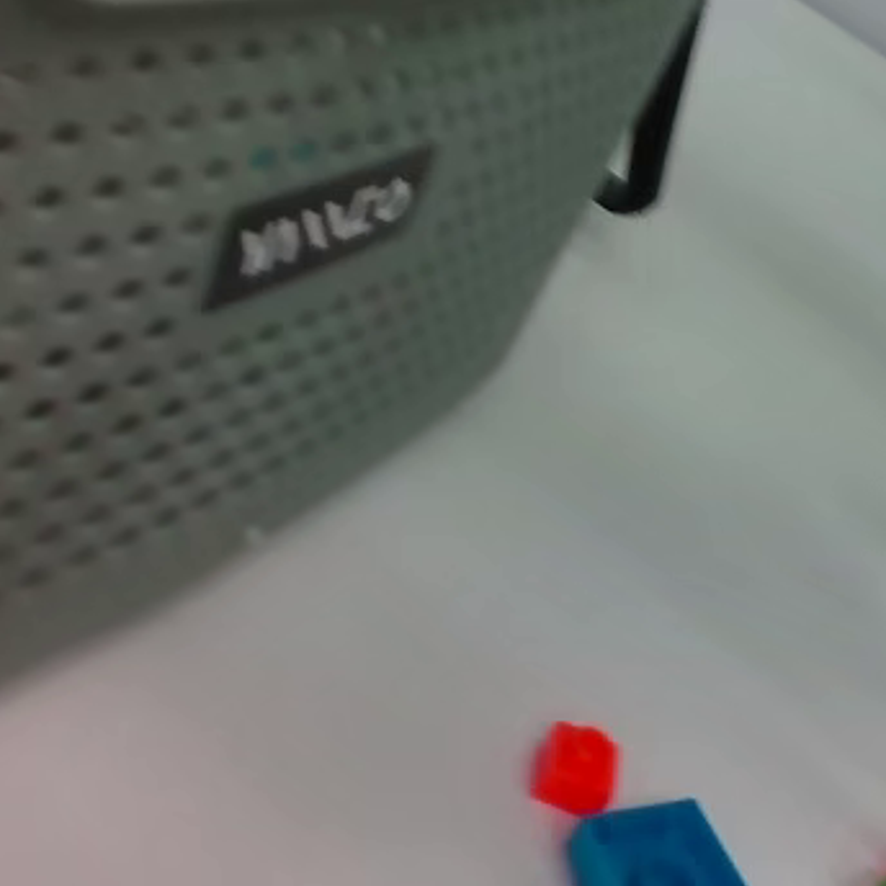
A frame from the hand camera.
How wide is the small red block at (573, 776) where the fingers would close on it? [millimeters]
Around 17 mm
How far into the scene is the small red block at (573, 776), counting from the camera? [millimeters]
Around 331 mm
